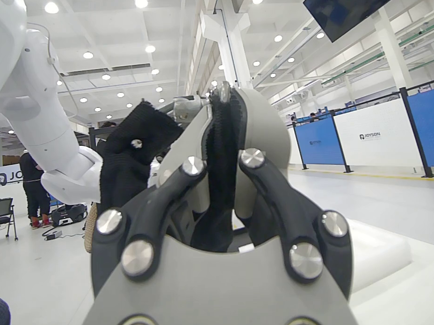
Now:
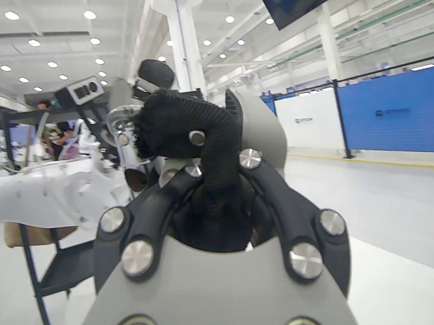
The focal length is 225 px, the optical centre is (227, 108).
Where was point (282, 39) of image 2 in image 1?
[336, 52]
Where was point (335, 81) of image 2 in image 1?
[403, 90]
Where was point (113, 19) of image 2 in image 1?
[171, 50]
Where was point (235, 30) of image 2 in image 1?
[285, 47]
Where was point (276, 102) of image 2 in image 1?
[335, 117]
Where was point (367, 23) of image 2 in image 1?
out of view
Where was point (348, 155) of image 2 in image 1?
[428, 174]
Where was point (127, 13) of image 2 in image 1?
[183, 44]
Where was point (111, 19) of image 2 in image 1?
[170, 50]
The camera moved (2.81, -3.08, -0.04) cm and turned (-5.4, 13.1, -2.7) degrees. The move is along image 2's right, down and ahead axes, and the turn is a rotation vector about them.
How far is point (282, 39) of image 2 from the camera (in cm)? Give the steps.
In image 1: (336, 52)
Lens distortion: small
With the camera's turn undone = (336, 52) rotated by (5.4, -13.1, 2.7) degrees = (283, 38)
Parallax in x = 283 - 282 = 1 px, too small to triangulate
Depth ~ 530.4 cm
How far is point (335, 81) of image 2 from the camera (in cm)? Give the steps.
In image 1: (403, 90)
Lens distortion: too large to triangulate
Depth ~ 346.9 cm
